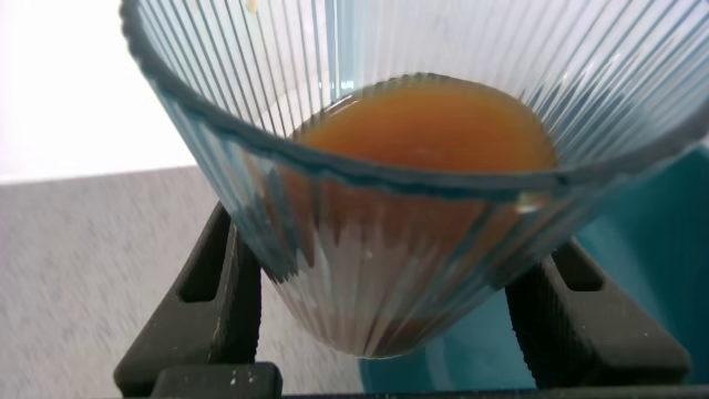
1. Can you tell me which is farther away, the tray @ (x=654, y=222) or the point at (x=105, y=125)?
the point at (x=105, y=125)
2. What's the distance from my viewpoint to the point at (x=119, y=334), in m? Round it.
0.32 m
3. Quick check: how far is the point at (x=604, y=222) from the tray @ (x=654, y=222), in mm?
32 mm
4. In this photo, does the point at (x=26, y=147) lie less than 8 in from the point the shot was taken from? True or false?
false
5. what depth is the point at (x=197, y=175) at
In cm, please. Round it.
42 cm
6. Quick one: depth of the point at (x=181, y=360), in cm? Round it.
7 cm
